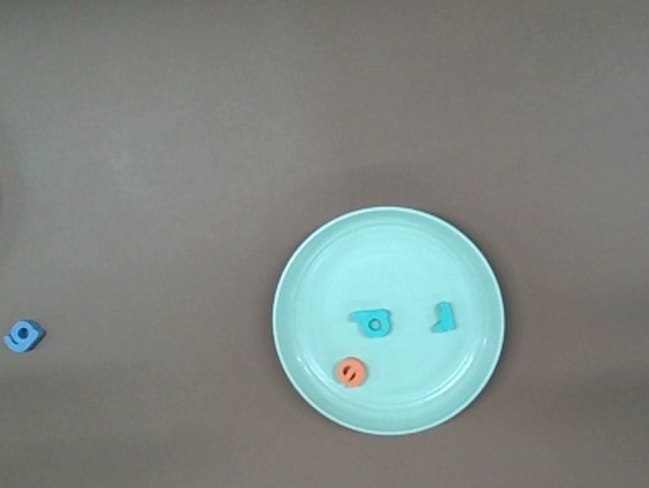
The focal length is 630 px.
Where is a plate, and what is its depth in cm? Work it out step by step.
Position in the image: (388, 319)
Opposite edges: (273, 320), (502, 320)
Apparent size = 502 - 273 = 229 px
True size ≈ 19.8 cm
Depth = focal length · true size / apparent size = 630 · 19.8 / 229 = 54.5 cm
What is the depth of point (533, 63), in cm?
51.5
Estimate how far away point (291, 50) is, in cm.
52.8
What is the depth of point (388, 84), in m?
0.527
